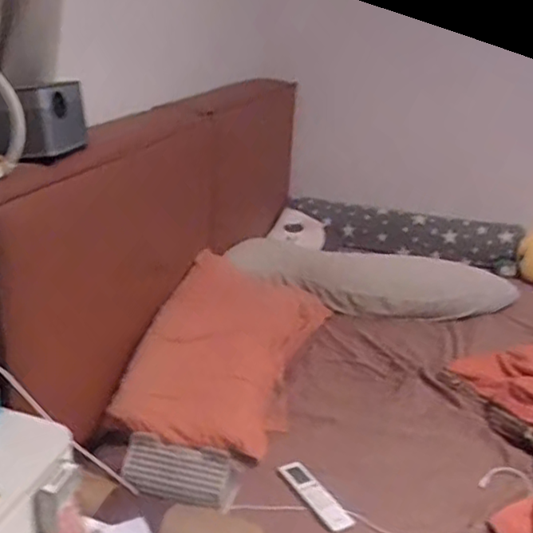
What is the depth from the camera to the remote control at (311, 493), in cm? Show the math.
Edges: (287, 463), (345, 529)
Physical size across the view ~ 17.2 cm
Size in the image = sqrt((345 - 287)**2 + (529 - 463)**2) = 88 px
Focal length ~ 630 px
Depth = focal length * physical size / size in the image = 630 * 17.2 / 88 = 123.1 cm
